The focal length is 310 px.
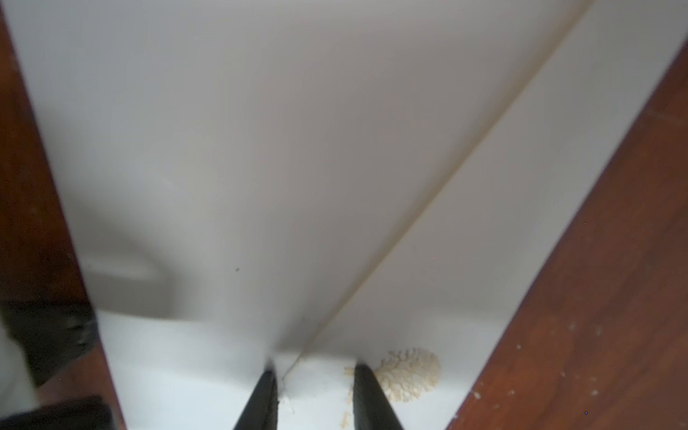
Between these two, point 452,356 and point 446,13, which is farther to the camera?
point 452,356

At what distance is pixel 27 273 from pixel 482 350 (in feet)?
0.401

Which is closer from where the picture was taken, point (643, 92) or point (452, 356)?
point (643, 92)

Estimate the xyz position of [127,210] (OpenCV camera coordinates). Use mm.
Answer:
(-47, -1, 62)

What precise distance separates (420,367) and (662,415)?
0.308 feet

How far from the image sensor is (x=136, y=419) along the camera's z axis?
98 mm

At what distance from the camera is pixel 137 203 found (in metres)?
0.061

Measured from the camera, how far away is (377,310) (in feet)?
0.270

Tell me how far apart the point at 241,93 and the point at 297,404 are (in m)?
0.091

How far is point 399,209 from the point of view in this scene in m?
0.068

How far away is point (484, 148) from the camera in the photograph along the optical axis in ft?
0.208

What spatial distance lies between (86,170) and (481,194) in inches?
3.21

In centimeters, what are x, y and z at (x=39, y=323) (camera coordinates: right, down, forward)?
(-7.1, 2.4, 6.5)

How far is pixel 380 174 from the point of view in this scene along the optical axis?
64 mm

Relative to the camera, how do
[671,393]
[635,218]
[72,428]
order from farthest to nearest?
[671,393], [635,218], [72,428]

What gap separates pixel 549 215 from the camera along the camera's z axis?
0.239 ft

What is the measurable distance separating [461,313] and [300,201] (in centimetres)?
5.3

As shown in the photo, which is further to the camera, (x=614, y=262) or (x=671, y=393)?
(x=671, y=393)

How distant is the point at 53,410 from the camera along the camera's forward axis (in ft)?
0.157

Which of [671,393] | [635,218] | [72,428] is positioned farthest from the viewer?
[671,393]

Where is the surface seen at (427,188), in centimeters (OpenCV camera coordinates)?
(1.7, -0.5, 6.6)

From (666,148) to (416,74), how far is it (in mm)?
55

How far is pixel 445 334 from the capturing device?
8.9cm
